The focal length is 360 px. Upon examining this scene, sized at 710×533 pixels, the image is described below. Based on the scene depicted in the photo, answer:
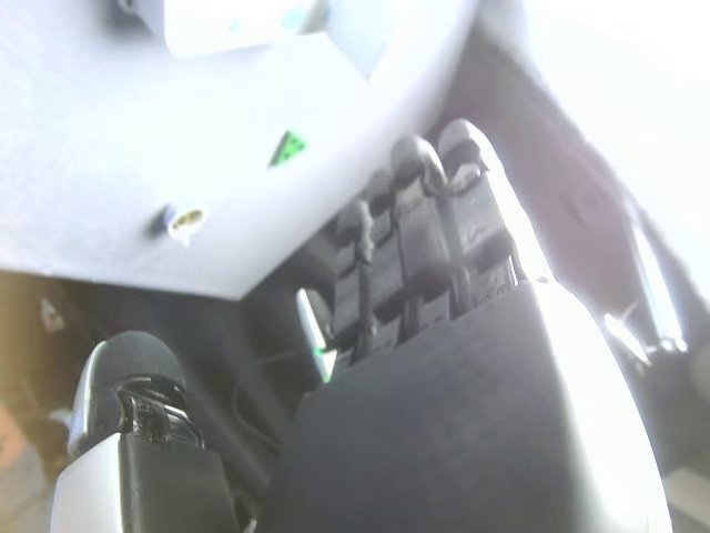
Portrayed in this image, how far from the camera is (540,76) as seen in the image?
0.580 metres

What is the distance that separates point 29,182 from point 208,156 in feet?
0.468

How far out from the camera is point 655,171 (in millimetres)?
547

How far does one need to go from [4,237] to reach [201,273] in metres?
0.281

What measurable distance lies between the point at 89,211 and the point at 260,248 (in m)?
0.334

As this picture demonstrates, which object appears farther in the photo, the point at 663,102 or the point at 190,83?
the point at 663,102

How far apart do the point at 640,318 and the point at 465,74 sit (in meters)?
0.505

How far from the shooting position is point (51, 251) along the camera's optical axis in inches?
11.37

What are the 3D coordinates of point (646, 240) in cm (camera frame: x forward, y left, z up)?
(57.1, -41.8, 6.8)

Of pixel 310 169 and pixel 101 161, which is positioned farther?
pixel 310 169

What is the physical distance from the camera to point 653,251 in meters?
0.571

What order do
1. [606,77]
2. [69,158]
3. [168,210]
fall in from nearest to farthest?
[69,158], [168,210], [606,77]

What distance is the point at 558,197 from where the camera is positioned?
654mm

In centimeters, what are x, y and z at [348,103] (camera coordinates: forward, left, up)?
(47.2, 4.0, 23.2)

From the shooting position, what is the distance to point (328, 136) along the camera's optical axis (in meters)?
0.499

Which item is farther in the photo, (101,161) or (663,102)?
(663,102)

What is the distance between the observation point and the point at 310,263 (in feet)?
2.581

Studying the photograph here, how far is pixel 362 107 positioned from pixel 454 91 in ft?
0.962

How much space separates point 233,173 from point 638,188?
599mm

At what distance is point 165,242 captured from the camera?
15.83 inches

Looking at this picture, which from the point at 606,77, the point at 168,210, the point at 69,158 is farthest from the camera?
the point at 606,77

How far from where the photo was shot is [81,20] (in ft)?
0.608

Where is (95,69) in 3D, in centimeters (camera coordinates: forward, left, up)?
(21.1, 16.7, 12.6)
